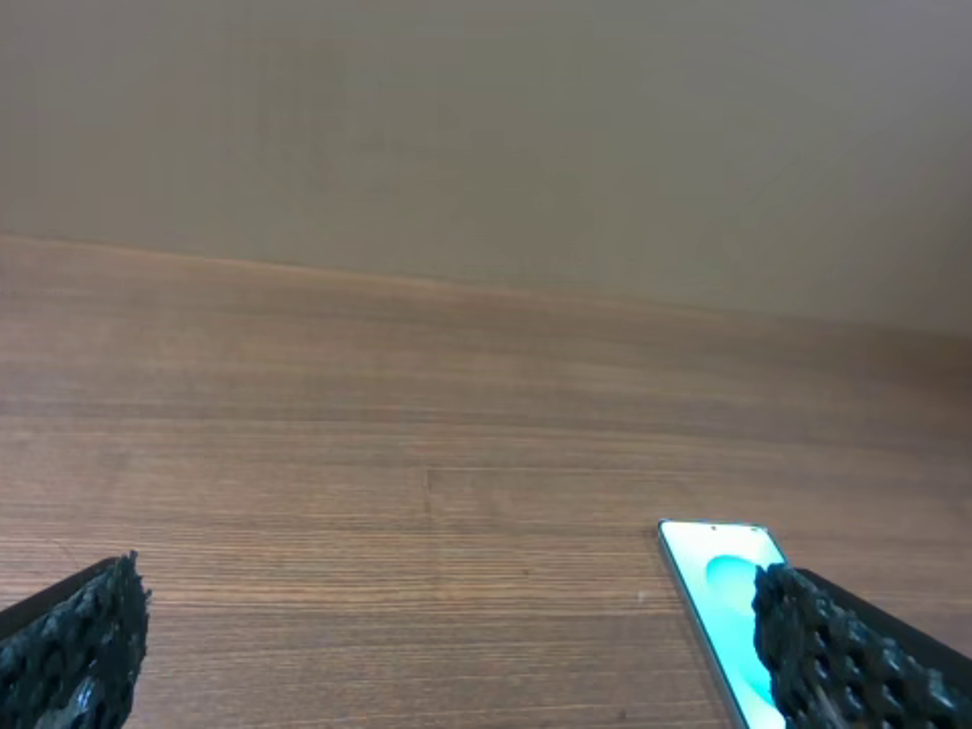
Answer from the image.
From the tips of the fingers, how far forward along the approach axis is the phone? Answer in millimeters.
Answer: 208
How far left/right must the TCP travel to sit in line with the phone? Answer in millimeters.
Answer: right 137
